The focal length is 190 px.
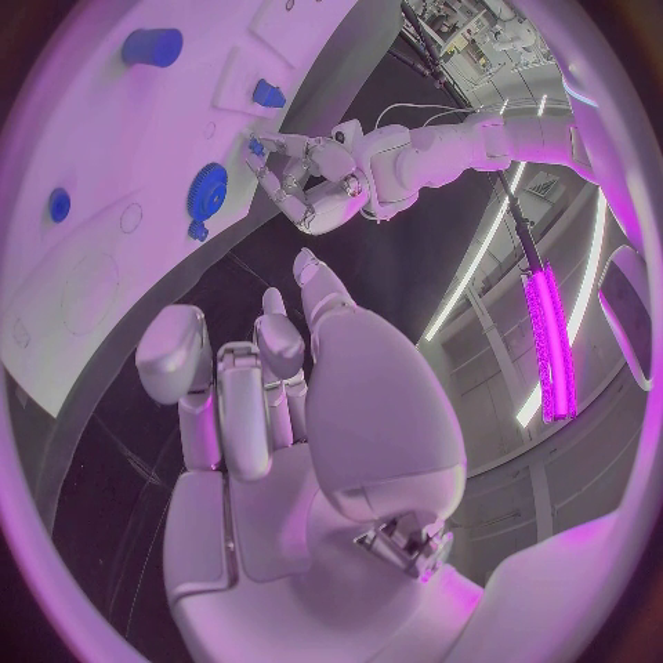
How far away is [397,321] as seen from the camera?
110.2cm

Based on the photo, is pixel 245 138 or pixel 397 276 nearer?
pixel 245 138

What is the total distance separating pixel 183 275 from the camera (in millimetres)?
231

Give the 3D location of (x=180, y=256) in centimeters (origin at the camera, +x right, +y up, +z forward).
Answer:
(-19.4, 8.0, 19.8)

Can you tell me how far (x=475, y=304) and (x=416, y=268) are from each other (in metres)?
1.916

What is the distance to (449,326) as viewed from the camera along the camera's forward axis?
8.582 ft

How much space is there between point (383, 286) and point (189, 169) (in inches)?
38.04

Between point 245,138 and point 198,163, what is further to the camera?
point 245,138

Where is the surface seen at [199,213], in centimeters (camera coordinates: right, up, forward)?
(-14.8, 11.1, 17.4)

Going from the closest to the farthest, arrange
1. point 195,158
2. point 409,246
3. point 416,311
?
point 195,158
point 409,246
point 416,311

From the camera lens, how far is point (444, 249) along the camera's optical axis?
87.0 centimetres

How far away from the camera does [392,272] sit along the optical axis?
0.939 meters

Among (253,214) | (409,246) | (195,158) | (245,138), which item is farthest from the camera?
(409,246)

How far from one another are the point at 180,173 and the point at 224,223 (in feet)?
0.512

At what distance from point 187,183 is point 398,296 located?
3.424 ft

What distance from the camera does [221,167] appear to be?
0.169m

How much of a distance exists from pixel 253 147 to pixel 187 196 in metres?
0.105

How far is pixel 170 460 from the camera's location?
1.429 ft

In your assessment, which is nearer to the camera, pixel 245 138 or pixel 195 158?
pixel 195 158

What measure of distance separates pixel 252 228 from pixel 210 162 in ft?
0.918

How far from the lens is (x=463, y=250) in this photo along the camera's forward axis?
0.870 m

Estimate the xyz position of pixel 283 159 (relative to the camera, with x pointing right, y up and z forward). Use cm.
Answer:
(-9.0, 30.1, 33.7)

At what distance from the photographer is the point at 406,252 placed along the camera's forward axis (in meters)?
0.879
